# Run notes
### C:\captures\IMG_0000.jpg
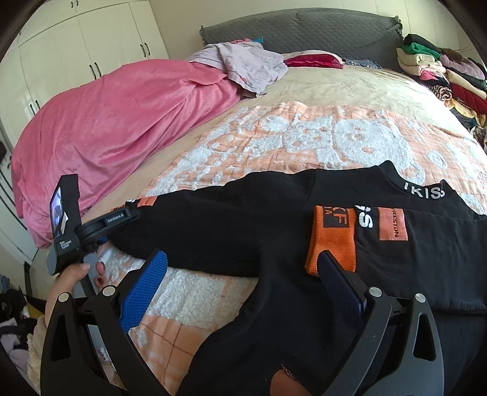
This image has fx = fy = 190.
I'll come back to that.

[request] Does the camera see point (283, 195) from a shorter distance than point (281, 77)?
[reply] Yes.
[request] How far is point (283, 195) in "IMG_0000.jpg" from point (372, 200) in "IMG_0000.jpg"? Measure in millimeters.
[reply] Approx. 126 millimeters.
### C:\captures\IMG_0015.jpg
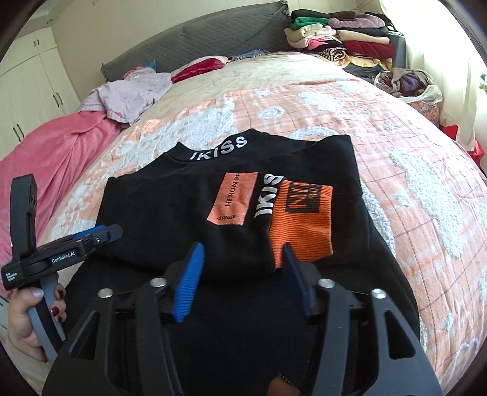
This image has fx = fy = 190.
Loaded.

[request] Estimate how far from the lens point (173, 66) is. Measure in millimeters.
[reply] Approx. 1496 millimeters.
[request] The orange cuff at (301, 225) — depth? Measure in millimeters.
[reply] Approx. 151 millimeters.
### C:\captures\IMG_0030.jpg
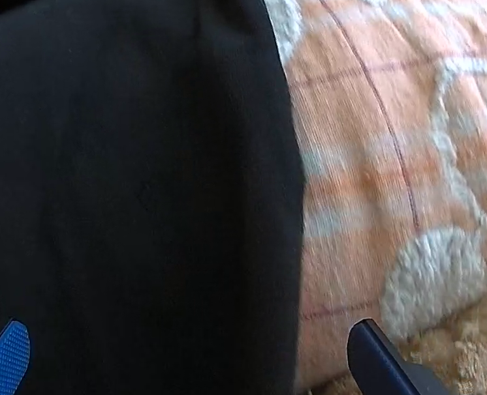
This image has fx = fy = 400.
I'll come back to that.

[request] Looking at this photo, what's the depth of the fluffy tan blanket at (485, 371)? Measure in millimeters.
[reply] Approx. 104 millimeters.
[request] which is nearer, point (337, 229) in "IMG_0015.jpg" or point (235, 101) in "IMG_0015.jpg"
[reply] Point (337, 229) in "IMG_0015.jpg".
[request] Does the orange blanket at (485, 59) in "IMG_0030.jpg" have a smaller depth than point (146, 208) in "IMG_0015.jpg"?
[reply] Yes.
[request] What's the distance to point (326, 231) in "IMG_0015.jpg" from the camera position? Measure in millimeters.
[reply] Approx. 137 millimeters.
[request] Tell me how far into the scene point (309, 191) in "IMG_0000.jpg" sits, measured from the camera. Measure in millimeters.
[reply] Approx. 240 millimeters.
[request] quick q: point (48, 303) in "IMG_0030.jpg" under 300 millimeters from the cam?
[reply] Yes.
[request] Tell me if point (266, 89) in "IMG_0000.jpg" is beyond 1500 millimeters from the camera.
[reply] No.
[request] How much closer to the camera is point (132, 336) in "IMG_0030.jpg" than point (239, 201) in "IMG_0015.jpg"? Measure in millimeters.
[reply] 80 millimeters.
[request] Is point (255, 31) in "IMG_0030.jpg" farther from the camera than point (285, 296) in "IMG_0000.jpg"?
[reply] No.
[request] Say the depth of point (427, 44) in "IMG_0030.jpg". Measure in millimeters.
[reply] Approx. 139 millimeters.
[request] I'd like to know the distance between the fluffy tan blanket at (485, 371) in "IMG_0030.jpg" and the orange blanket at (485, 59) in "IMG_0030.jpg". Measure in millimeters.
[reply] Approx. 116 millimeters.
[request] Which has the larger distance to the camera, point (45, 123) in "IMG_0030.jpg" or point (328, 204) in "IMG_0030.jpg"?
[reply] Point (45, 123) in "IMG_0030.jpg".
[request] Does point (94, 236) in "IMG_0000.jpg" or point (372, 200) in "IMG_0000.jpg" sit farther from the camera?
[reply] Point (372, 200) in "IMG_0000.jpg".
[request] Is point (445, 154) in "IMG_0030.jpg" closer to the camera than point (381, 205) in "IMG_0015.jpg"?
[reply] Yes.
